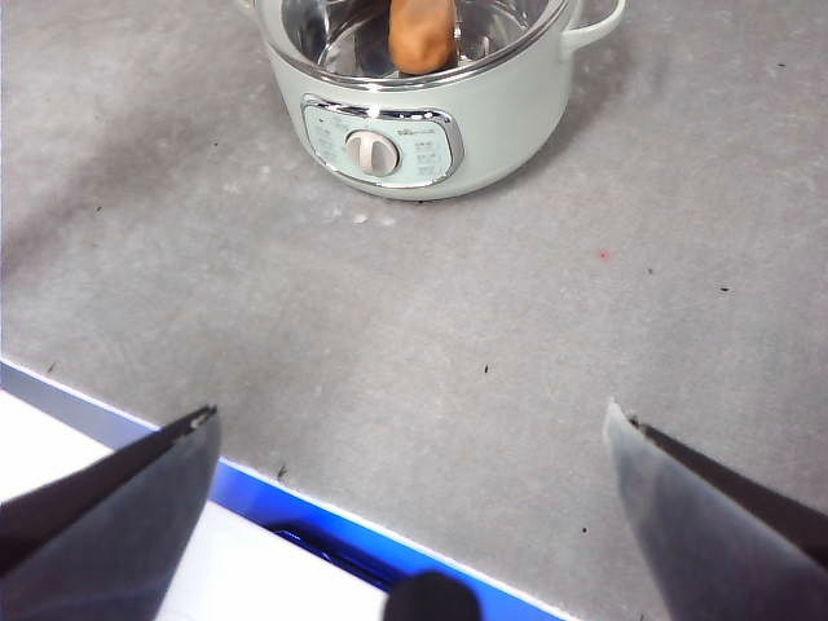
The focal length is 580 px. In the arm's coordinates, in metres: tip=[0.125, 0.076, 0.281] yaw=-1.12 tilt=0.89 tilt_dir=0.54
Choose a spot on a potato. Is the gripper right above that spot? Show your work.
Potato: at (421, 32)
Going straight down, the gripper lands at: (464, 562)
Error right in the picture ≈ -0.021 m
Error up in the picture ≈ 0.368 m
Picture right, in the arm's axes = (cos(yaw), sin(yaw)) = (cos(-1.12), sin(-1.12)) = (0.436, -0.900)
Picture up, in the arm's axes = (-sin(yaw), cos(yaw)) = (0.900, 0.436)
Move = error right × picture right + error up × picture up = -0.021 × (0.436, -0.900) + 0.368 × (0.900, 0.436) = (0.322, 0.179) m
New position = tip + move = (0.125, 0.076) + (0.322, 0.179) = (0.447, 0.255) m
Length of the move = √(0.322² + 0.179²) = 0.368 m
Lined up (within 0.02 m)? 0.368 ≥ 0.02, so no
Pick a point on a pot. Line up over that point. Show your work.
Pot: at (518, 117)
Going straight down, the gripper lands at: (464, 562)
Error right in the picture ≈ 0.050 m
Error up in the picture ≈ 0.291 m
Picture right, in the arm's axes = (cos(yaw), sin(yaw)) = (cos(-1.12), sin(-1.12)) = (0.436, -0.900)
Picture up, in the arm's axes = (-sin(yaw), cos(yaw)) = (0.900, 0.436)
Move = error right × picture right + error up × picture up = 0.050 × (0.436, -0.900) + 0.291 × (0.900, 0.436) = (0.284, 0.082) m
New position = tip + move = (0.125, 0.076) + (0.284, 0.082) = (0.409, 0.158) m
Length of the move = √(0.284² + 0.082²) = 0.296 m
Lined up before moving (within 0.02 m)? 0.296 ≥ 0.02, so no
